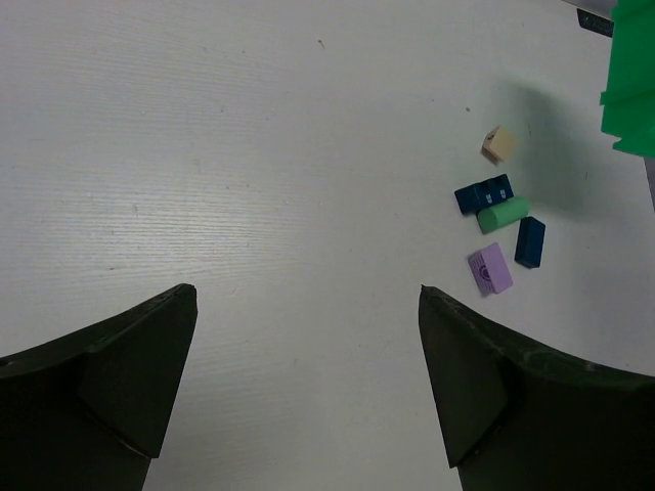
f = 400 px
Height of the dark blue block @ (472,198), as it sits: 30 millimeters.
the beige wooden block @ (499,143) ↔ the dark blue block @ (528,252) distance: 139 millimeters.
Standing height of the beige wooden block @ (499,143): 18 millimeters.
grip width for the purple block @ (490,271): 38 millimeters.
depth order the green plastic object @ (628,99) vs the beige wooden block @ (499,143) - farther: The beige wooden block.
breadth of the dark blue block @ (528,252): 33 millimeters.
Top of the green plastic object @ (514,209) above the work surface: 29 millimeters.
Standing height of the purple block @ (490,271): 25 millimeters.
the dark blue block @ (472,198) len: 68 millimeters.
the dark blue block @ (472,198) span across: 29 millimeters.
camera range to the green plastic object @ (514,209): 471 millimeters.
